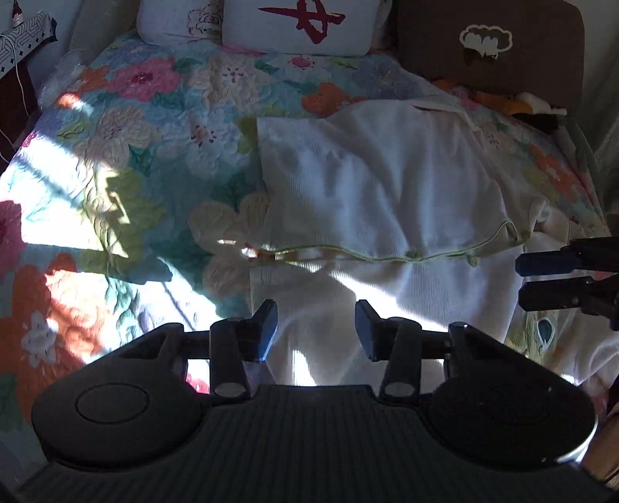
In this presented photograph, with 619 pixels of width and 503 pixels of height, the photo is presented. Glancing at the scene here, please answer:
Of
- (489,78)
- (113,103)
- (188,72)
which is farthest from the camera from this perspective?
(489,78)

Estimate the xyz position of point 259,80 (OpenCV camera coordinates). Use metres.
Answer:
(-0.095, -0.279, 0.451)

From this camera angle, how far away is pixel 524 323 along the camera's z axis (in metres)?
0.300

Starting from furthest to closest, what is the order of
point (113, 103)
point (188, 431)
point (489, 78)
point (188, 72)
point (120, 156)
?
point (489, 78) > point (188, 72) > point (113, 103) > point (120, 156) > point (188, 431)

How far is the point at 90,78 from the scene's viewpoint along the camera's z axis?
0.394m

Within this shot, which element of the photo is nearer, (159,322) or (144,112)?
(159,322)

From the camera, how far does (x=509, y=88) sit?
1.817 feet

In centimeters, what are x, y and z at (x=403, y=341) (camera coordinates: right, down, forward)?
(2.9, 3.3, 8.5)

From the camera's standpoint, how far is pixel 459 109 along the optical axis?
45.4 cm

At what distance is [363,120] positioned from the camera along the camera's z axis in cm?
40.0

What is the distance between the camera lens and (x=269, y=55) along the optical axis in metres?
0.514

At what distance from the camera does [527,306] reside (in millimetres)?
163

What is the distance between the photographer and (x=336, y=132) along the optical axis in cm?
39.7

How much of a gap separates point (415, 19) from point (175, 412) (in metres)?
0.759

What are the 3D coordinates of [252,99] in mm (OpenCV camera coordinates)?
(-100, -232, 436)

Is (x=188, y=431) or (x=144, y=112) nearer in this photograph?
(x=188, y=431)

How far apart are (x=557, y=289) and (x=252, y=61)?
58.9 cm

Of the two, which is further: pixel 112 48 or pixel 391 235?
pixel 112 48

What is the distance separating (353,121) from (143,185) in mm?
301

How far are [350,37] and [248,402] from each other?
66.4 cm

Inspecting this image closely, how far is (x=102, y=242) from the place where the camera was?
25.6 centimetres

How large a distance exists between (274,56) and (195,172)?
355 millimetres

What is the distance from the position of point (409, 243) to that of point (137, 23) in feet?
2.434
